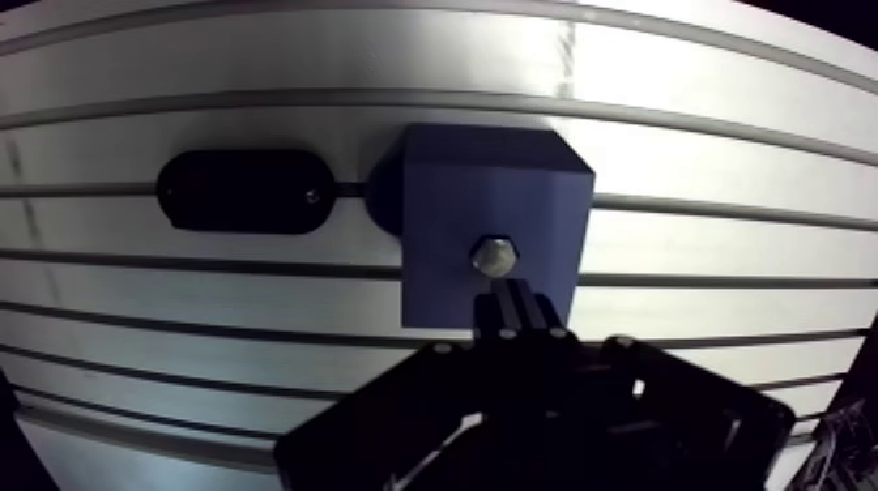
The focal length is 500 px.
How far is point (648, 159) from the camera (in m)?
0.251
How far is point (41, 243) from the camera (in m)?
0.282
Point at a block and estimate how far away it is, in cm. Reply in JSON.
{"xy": [523, 190], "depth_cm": 18.9}
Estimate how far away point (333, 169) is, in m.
0.259
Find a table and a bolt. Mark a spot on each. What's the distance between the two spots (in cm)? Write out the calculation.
Table: pixel (732, 149), depth ≈ 24.5 cm
Bolt: pixel (494, 257), depth ≈ 19.9 cm
Offset across the image ≈ 16.3 cm
Depth offset = 24.5 − 19.9 = 4.6 cm
Distance = √(offset across the image² + depth offset²) = √(16.3² + 4.6²) = 16.9 cm
